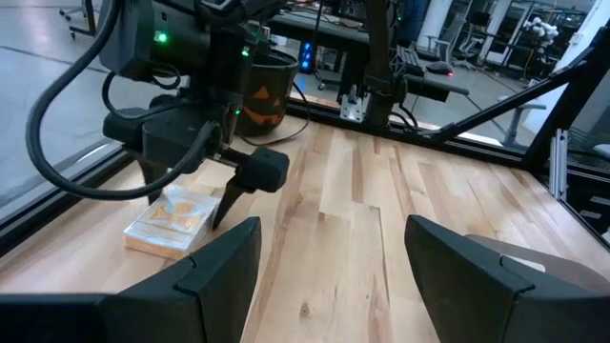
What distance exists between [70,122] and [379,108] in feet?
7.434

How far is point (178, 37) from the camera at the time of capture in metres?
0.229

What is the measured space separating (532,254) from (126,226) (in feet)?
1.371

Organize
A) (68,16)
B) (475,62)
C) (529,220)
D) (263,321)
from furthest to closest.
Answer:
(475,62), (68,16), (529,220), (263,321)

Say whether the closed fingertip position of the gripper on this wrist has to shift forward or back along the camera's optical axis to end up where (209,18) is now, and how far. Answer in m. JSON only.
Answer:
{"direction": "forward", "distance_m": 0.135}

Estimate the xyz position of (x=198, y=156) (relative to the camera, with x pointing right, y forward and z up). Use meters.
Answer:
(-0.090, 0.254, 0.014)

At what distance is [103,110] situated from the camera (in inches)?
90.47

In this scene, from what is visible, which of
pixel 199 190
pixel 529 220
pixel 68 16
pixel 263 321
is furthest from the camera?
pixel 68 16

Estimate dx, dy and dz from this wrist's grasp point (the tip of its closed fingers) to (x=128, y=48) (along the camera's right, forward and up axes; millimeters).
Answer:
(-139, 109, 109)

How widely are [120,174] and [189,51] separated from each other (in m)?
0.244

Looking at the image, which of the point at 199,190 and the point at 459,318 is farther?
the point at 199,190

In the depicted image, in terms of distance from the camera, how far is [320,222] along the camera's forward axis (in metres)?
0.400

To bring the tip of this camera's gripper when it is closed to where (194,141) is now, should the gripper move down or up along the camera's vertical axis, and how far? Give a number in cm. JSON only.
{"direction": "up", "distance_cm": 4.6}

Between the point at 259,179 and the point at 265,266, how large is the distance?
0.091 metres

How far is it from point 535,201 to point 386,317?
447mm

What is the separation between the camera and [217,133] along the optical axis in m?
0.269

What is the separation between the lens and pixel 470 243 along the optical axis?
3.20 inches

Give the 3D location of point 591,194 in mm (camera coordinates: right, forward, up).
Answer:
(632, 680, -46)

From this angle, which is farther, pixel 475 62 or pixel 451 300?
pixel 475 62

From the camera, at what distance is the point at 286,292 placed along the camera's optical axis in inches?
11.84

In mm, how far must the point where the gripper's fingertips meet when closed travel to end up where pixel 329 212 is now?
315

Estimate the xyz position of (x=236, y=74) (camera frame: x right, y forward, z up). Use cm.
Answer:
(-6.6, 28.8, 9.3)

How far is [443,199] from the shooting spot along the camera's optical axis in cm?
50.8

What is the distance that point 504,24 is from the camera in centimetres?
436.5

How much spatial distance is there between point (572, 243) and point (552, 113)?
0.967 feet

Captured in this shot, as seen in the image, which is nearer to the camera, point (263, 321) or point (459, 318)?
point (459, 318)

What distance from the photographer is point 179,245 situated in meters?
0.304
